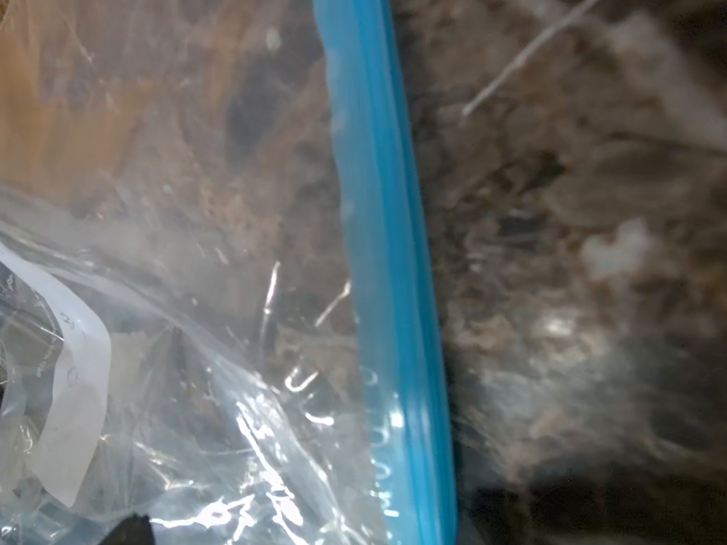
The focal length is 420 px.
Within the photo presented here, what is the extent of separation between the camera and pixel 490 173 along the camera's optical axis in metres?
0.07

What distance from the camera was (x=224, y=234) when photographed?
114 millimetres

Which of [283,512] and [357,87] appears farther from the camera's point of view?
[283,512]

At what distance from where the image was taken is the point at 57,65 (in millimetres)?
133

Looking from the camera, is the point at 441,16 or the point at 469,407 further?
the point at 469,407

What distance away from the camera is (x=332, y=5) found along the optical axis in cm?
7.2

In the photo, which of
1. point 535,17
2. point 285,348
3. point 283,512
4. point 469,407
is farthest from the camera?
point 283,512

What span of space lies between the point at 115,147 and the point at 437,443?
127 millimetres

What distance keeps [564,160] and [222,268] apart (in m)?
0.09

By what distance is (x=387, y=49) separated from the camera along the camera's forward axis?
0.07 metres

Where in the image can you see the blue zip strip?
(382, 252)

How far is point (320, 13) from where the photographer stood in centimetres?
7.5

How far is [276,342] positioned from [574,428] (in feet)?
0.24

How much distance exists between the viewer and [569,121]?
0.06 meters

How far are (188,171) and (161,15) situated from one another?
3.5 centimetres

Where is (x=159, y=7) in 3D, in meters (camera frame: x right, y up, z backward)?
(-0.049, 0.058, -0.096)

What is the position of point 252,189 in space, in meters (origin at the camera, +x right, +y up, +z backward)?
(-0.028, 0.019, -0.100)

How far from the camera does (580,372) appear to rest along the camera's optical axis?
0.07m
